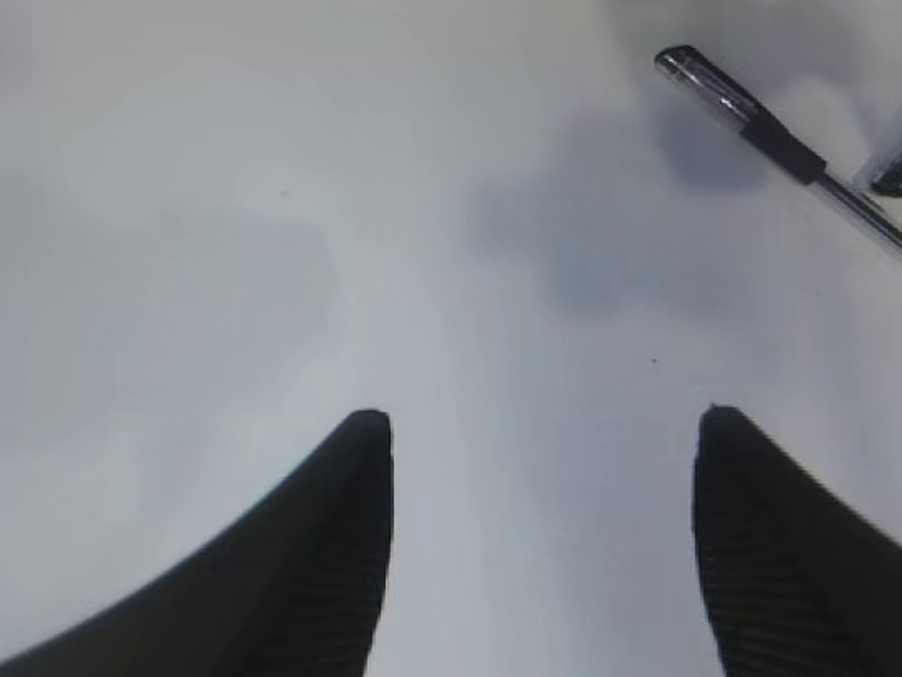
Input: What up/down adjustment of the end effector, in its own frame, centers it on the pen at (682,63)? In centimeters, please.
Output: 3.3 cm up
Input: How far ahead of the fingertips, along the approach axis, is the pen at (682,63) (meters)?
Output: approximately 0.184 m
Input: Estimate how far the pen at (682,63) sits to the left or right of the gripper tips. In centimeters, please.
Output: 4.9 cm right
